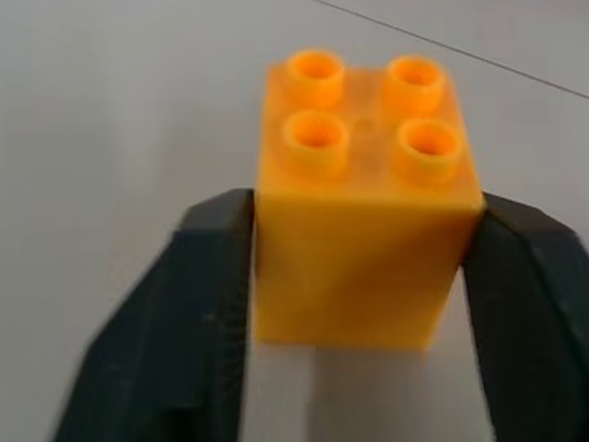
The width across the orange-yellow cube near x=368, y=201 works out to 3.1 centimeters.
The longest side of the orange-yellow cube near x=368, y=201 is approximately 4.5 centimeters.
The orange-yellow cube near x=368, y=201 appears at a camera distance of 8.7 centimeters.
